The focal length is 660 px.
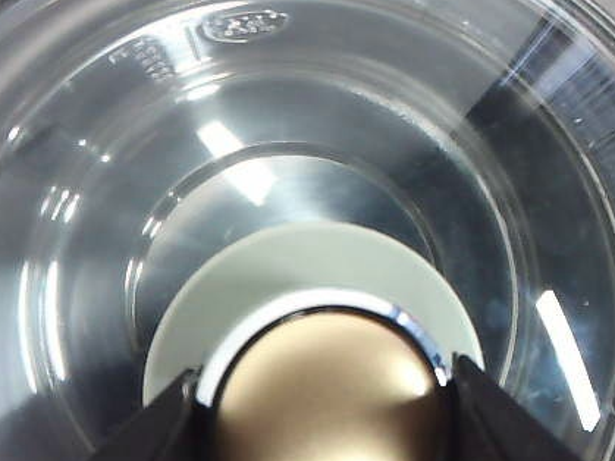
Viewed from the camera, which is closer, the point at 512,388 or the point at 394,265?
the point at 394,265

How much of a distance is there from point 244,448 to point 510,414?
0.036 metres

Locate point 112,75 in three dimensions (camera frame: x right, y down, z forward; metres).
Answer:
(-0.059, -0.047, 0.206)

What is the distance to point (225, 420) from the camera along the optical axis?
9.3 cm

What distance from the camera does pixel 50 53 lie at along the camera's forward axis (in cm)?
18.3

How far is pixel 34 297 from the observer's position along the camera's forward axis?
235 mm

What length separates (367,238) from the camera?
4.80 inches

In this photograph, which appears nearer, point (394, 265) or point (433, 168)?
point (394, 265)

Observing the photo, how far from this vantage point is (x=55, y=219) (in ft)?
0.770

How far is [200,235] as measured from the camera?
0.281 m

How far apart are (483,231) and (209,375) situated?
19.4cm

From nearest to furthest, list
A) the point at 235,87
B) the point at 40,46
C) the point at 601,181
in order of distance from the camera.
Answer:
1. the point at 40,46
2. the point at 601,181
3. the point at 235,87

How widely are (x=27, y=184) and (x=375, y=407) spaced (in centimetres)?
16.0

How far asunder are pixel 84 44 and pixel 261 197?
110 mm

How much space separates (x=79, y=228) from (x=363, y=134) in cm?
11.5

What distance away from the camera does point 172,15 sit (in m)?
0.193

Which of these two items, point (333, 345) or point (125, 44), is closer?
point (333, 345)

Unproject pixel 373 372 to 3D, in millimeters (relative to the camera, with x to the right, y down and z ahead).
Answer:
(9, 20, 94)

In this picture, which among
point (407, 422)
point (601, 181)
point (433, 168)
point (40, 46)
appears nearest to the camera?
point (407, 422)

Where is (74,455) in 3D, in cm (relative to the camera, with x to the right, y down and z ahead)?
(-8.1, 7.8, 23.8)

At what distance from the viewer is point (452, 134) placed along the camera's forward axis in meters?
0.260

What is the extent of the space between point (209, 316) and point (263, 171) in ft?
0.549

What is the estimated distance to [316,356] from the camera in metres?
0.094
